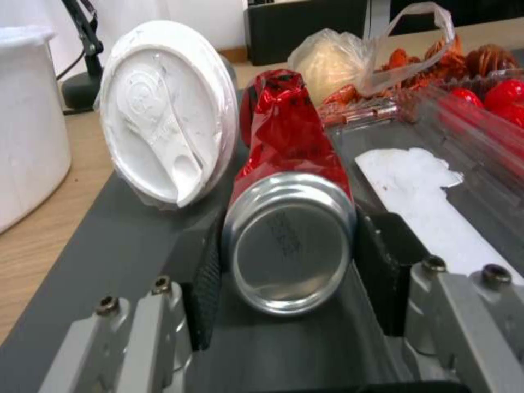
Q: gripper aperture needed for the white lid located at (168, 101)? I need it in mm. Tell me briefly.
A: 82 millimetres wide.
Q: distance camera the white lid located at (168, 101)
I need it in mm. Tell me briefly.
A: About 158 millimetres.
